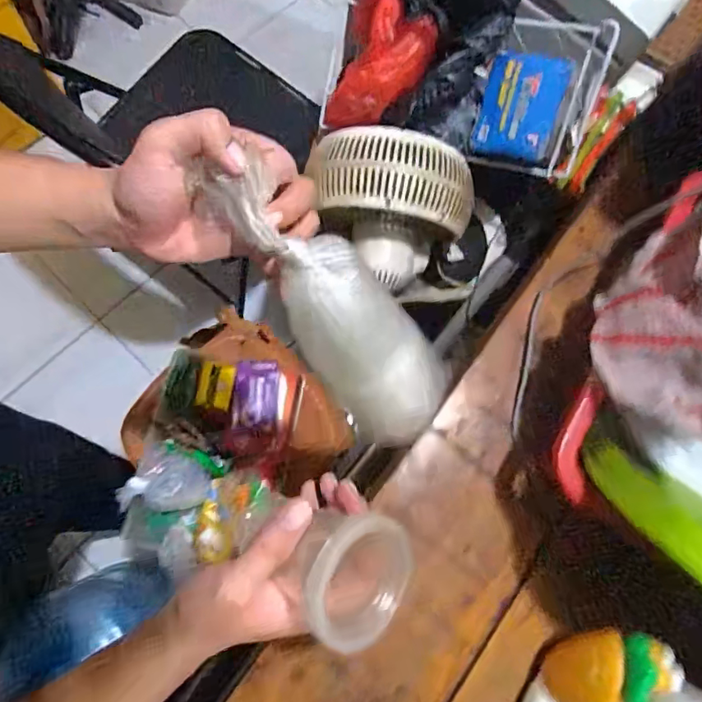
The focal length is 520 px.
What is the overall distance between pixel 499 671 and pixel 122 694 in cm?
29.5

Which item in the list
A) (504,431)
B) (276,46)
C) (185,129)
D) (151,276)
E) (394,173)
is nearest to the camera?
(185,129)

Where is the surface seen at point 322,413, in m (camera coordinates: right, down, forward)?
(-0.047, 0.103, 0.853)

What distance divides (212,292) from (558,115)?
1.007 meters

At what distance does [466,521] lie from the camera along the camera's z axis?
0.454 meters

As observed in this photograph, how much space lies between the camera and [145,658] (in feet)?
1.012

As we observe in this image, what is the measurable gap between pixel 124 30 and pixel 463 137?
1.520m

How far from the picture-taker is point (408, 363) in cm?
37.6

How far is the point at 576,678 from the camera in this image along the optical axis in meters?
0.383

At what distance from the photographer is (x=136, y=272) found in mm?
1408

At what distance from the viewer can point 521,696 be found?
420 mm

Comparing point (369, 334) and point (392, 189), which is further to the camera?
point (392, 189)

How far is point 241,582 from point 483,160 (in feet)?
1.943

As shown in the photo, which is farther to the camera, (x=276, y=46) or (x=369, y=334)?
(x=276, y=46)

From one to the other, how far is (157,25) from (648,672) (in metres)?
2.005

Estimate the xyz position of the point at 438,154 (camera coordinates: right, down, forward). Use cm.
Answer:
(11.0, -24.6, 65.2)

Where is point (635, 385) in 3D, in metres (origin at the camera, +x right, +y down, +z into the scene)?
(0.198, 0.024, 0.363)

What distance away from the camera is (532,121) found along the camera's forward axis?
63.3cm

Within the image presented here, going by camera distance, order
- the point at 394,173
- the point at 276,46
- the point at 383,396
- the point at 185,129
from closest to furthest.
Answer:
the point at 185,129, the point at 383,396, the point at 394,173, the point at 276,46

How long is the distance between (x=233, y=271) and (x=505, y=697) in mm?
1171

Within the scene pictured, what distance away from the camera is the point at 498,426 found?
0.484 meters

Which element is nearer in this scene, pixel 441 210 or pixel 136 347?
pixel 441 210

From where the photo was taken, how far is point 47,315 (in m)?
1.394
